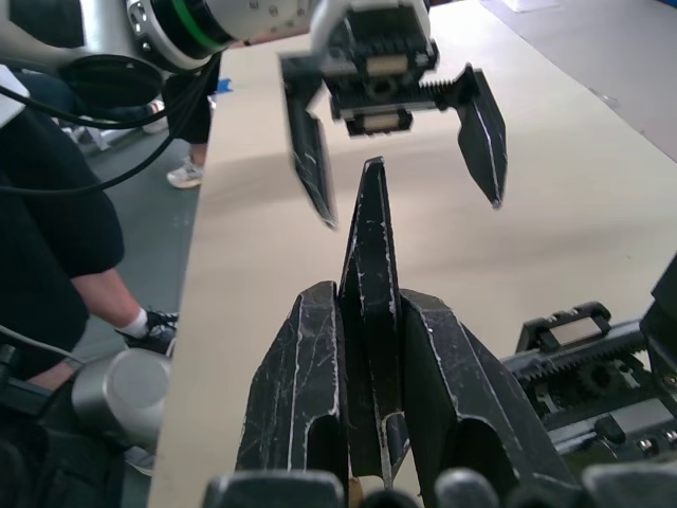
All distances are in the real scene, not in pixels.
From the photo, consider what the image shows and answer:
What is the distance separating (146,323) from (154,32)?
887mm

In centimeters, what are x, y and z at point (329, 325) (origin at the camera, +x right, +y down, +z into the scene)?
(-0.2, 1.3, 7.1)

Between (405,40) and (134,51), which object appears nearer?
(405,40)

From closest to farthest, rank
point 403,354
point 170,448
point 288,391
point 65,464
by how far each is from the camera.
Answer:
1. point 288,391
2. point 403,354
3. point 170,448
4. point 65,464

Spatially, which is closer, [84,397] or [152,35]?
[152,35]

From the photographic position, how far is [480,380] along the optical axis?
6.3 cm

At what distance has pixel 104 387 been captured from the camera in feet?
1.22

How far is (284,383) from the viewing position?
0.203 ft

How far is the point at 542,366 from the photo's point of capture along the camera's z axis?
0.473ft

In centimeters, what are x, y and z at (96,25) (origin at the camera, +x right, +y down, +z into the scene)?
(-15.3, -14.1, 25.4)

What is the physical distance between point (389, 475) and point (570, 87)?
46.9cm

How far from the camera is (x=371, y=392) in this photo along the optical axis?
0.08 m

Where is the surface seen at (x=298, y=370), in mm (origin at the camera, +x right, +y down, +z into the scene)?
(-6, 18, 63)

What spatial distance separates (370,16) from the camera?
0.18 meters

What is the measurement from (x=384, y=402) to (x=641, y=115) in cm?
43.1

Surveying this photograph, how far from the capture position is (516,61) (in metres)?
0.49

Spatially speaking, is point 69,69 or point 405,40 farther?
point 69,69

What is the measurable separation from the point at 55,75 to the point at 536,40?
531mm

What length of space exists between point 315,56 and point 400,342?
0.15 m

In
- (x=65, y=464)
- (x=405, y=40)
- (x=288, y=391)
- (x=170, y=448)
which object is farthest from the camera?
(x=65, y=464)

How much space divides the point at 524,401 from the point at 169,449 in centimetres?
23.1

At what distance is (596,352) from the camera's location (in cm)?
14.6

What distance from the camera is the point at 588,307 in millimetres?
157
